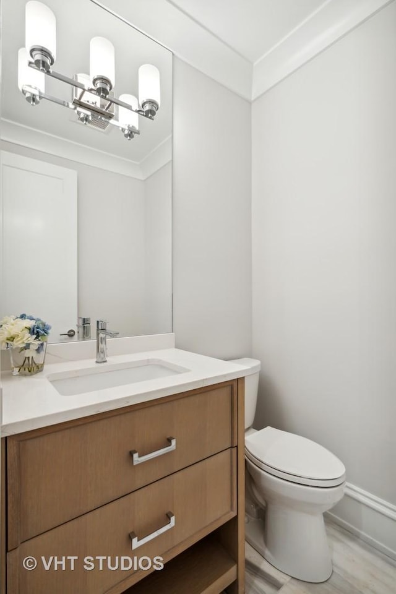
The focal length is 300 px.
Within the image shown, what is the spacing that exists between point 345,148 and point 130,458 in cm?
159

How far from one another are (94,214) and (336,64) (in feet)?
4.54

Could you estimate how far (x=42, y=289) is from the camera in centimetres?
120

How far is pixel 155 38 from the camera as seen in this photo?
4.88 feet

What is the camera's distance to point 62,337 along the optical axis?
124cm

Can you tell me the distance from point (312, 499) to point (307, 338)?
0.75 metres

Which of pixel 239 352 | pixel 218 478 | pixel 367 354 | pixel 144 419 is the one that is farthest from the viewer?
pixel 239 352

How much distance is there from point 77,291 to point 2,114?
0.71 metres

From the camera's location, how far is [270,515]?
1309 millimetres

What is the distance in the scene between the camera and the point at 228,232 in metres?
1.80

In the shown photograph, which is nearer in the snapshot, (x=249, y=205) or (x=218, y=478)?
(x=218, y=478)

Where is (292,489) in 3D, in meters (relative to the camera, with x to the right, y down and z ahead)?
(0.36, 0.73, 1.15)

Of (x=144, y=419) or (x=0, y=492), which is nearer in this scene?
(x=0, y=492)

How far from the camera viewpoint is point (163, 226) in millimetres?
1545

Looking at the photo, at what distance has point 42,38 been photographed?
1.16 metres

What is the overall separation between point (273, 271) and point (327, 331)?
0.47 meters

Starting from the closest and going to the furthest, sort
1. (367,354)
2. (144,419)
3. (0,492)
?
(0,492), (144,419), (367,354)

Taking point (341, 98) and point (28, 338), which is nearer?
point (28, 338)

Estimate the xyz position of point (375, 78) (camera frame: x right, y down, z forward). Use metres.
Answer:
(0.79, -0.97, 1.34)

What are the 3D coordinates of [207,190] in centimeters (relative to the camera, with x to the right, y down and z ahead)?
(5, -60, 171)

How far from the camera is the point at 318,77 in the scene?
1560mm

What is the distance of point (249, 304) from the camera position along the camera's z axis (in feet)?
6.30

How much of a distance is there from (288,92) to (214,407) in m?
1.74
